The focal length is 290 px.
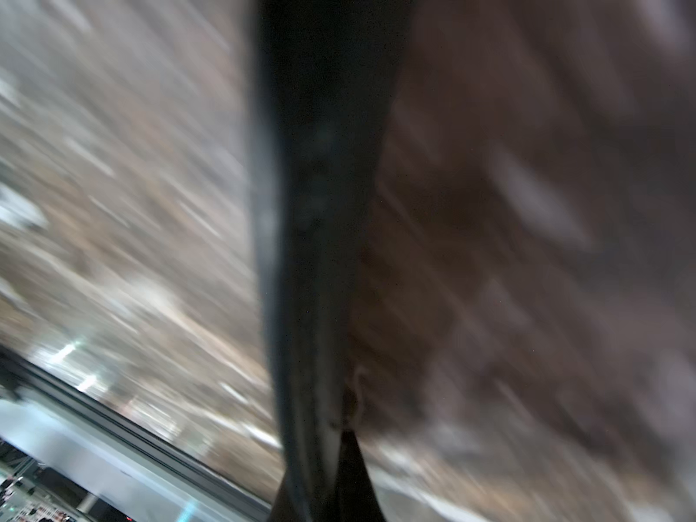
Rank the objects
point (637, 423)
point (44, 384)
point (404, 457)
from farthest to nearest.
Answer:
point (44, 384)
point (404, 457)
point (637, 423)

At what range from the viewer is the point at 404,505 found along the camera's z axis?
4.34 inches

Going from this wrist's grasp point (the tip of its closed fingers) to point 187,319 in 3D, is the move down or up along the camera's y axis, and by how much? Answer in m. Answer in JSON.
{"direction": "up", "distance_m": 0.035}

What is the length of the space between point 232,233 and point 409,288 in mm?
40

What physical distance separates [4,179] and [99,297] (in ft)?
0.136

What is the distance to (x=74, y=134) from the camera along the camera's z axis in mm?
61

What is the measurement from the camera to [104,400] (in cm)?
15.9

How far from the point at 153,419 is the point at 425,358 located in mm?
161

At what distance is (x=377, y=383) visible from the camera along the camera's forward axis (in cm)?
7.8

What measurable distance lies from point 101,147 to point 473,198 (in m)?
0.077

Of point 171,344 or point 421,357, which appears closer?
point 421,357

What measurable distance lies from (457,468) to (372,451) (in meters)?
0.026

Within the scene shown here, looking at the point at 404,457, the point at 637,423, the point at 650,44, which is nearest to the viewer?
the point at 650,44

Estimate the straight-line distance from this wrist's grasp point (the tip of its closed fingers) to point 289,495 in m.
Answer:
0.032

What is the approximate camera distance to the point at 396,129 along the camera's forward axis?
0.046 meters

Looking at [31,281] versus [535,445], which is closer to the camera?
[535,445]

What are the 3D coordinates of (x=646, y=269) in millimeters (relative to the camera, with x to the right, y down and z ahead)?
(44, 1, 48)

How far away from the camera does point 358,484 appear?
6.6 cm

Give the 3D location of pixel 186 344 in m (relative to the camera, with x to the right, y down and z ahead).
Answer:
(-0.056, 0.027, 0.096)

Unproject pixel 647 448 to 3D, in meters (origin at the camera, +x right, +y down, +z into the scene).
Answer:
(0.060, 0.035, 0.064)

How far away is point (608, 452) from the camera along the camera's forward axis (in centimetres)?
6.8

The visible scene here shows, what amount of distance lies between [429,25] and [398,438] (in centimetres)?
9.2

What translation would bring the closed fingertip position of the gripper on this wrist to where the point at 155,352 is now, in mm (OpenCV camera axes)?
(-67, -20, 13)

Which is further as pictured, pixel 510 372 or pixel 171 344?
pixel 171 344

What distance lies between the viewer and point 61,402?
19.1 centimetres

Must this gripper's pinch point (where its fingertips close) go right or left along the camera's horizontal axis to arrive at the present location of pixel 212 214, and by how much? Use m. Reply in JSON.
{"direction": "left", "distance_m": 0.022}

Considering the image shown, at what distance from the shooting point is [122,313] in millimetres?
98
